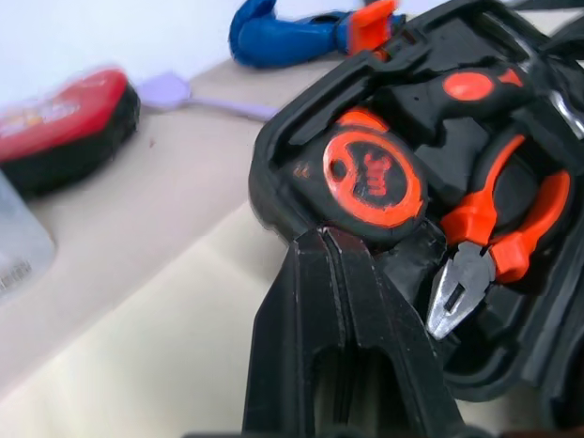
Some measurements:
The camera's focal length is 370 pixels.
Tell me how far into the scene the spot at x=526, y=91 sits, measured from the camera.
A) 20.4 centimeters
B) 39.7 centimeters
A
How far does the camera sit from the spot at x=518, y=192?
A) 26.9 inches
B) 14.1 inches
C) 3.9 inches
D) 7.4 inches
D
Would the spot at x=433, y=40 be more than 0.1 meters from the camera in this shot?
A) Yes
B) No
A
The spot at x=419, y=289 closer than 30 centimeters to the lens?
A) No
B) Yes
B
